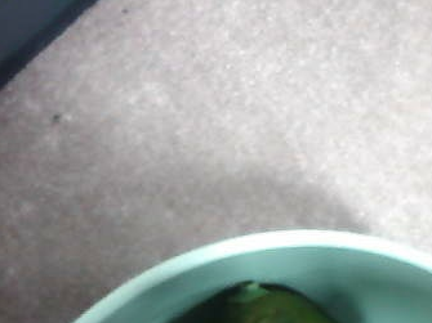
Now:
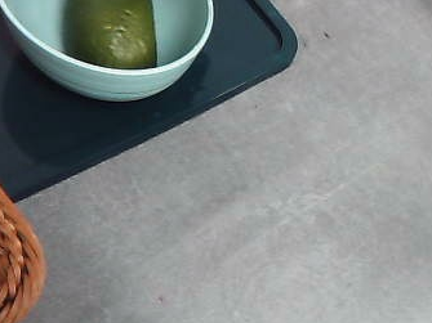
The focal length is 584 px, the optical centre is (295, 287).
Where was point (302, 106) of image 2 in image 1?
[192, 77]
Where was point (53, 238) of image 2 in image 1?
out of view
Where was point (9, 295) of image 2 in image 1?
out of view
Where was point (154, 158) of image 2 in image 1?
out of view
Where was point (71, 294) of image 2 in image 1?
out of view
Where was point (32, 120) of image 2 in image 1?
out of view
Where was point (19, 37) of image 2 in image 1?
out of view
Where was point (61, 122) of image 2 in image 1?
out of view
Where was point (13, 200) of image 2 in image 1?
out of view
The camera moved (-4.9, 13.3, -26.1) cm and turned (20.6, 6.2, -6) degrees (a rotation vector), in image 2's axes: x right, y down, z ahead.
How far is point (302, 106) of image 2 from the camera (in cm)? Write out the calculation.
Match in image 1: (192, 77)
Lens distortion: small
With the camera's turn undone = (192, 77) rotated by (-20.6, -6.2, 6) degrees = (145, 281)
Shift in y = 281 - 106 = 175 px
Pixels from centre = 281 - 287 = -6 px
Depth = (focal length * move down - pixels from centre * move ahead) / shift = (584 * 13.3 - (-6) * (-26.1)) / 175 = (7767.2 - 156.6) / 175 = 7610.6 / 175 = 43.5 cm
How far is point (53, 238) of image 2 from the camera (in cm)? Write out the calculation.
Match in image 1: out of view, so can't triangulate
Depth: about 32.9 cm
